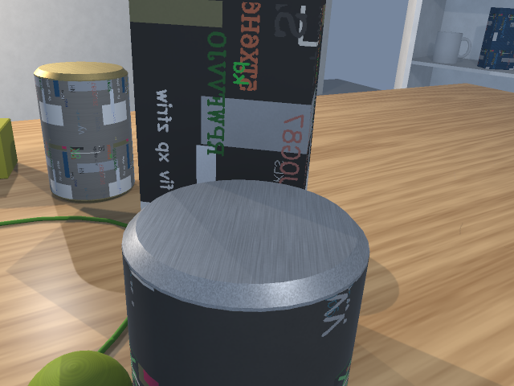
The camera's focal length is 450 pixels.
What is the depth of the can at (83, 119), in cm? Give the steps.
Actual size ≈ 12.2 cm
Edge pixels: (80, 61), (89, 203)
Size in pixels = √((89 − 80)² + (203 − 61)²) = 142 px
Distance from the camera = focal length × actual size ÷ size in pixels = 450 × 12.2 ÷ 142 = 38.7 cm
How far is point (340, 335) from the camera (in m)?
0.123
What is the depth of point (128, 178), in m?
0.411
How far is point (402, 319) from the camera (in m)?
0.271
